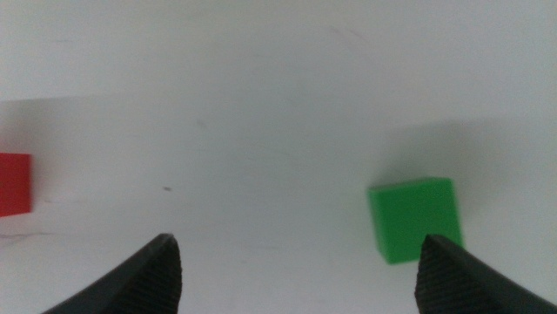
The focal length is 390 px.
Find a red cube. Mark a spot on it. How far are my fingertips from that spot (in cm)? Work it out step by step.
Where the fingertips would meet: at (296, 265), depth ≈ 11.9 cm
Red cube: at (14, 161), depth ≈ 32.1 cm
Forward = object depth - fingertip depth = 32.1 - 11.9 = 20.2 cm
Right of the fingertips ≈ -21.7 cm
Down from the fingertips ≈ -3.0 cm
Total distance = √(forward² + right² + down²) = √(20.2² + (-21.7)² + (-3.0)²) = 29.8 cm
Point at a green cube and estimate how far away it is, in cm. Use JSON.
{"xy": [414, 213], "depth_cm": 25.9}
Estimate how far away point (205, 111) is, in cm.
32.9
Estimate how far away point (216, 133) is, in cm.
32.7
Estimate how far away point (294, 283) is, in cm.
31.4
